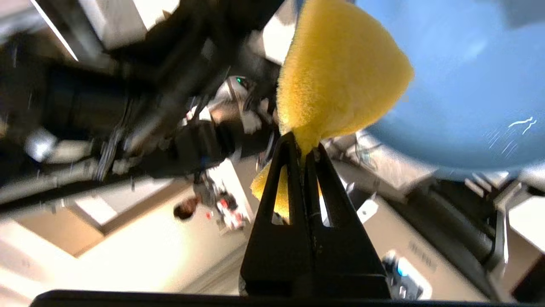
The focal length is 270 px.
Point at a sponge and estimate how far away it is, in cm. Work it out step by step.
Location: (347, 73)
Edges: (293, 38), (372, 123)
Span in pixels = √((372 - 293)² + (123 - 38)²) = 116 px
Real span ≈ 5.2 cm
Distance = focal length × real span / span in pixels = 270 × 5.2 / 116 = 12.1 cm
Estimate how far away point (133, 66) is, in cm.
19.0
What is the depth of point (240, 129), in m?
0.470
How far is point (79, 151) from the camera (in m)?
0.218
